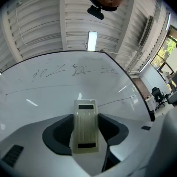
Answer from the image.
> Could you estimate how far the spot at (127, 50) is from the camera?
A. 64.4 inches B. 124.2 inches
A.
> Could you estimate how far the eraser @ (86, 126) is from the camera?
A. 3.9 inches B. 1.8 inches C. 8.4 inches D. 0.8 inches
A.
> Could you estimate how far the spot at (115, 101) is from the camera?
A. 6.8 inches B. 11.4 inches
A.
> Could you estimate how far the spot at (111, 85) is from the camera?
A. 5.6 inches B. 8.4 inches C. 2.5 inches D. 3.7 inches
B.
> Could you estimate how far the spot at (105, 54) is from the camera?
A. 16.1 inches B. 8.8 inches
A.
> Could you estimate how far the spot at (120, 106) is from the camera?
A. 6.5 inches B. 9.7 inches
A.
